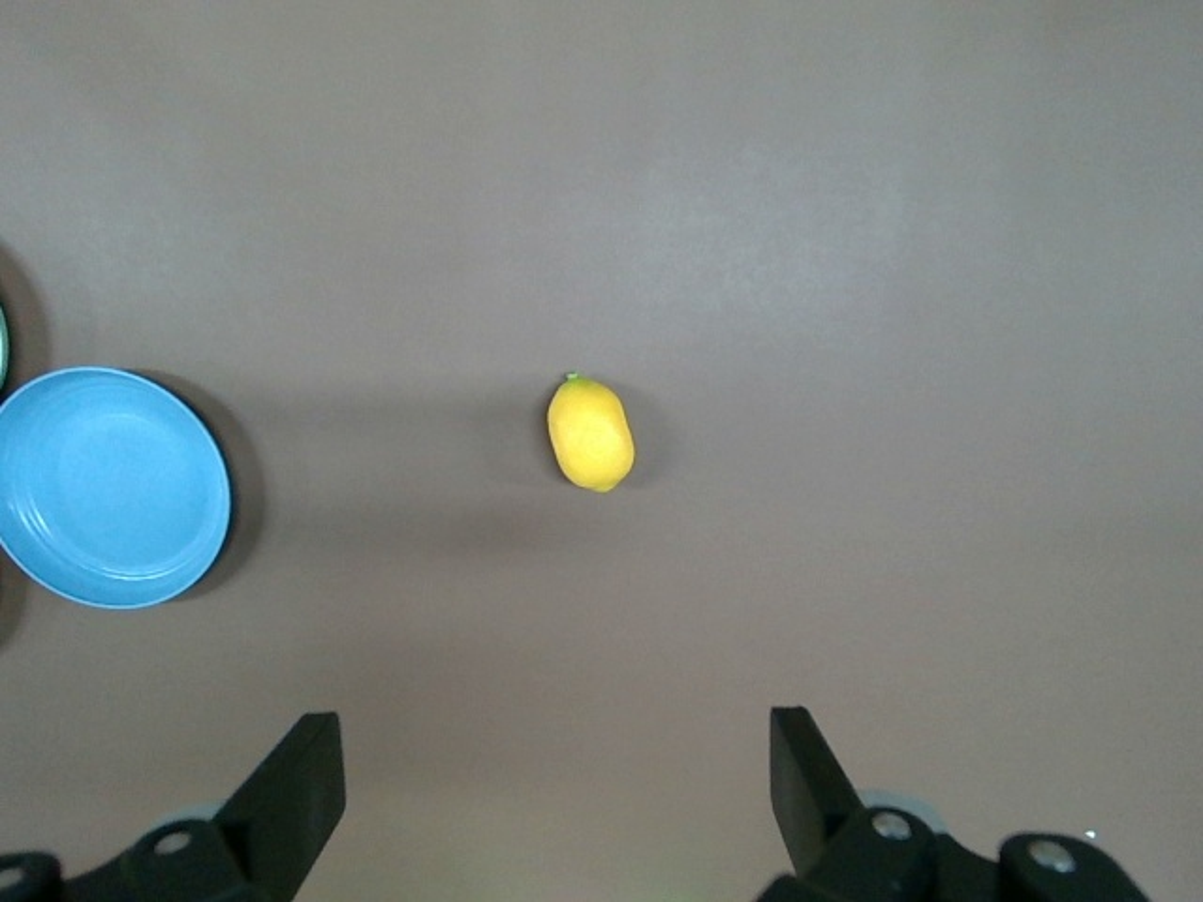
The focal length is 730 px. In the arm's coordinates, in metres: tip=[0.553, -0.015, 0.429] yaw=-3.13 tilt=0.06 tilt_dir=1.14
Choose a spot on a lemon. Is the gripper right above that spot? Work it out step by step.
Lemon: at (587, 418)
Going straight down, the gripper lands at: (600, 446)
Error right in the image ≈ -0.009 m
Error up in the image ≈ 0.020 m
Image right, in the arm's axes = (cos(yaw), sin(yaw)) = (cos(-3.13), sin(-3.13)) = (-1.000, -0.012)
Image up, in the arm's axes = (-sin(yaw), cos(yaw)) = (0.012, -1.000)
Move = error right · image right + error up · image up = -0.009 · (-1.000, -0.012) + 0.020 · (0.012, -1.000) = (0.009, -0.020) m
New position = tip + move = (0.553, -0.015) + (0.009, -0.020) = (0.562, -0.035) m
Distance to move = √(0.009² + (-0.020)²) = 0.022 m
Lined up (within 0.02 m)? 0.022 ≥ 0.02, so no
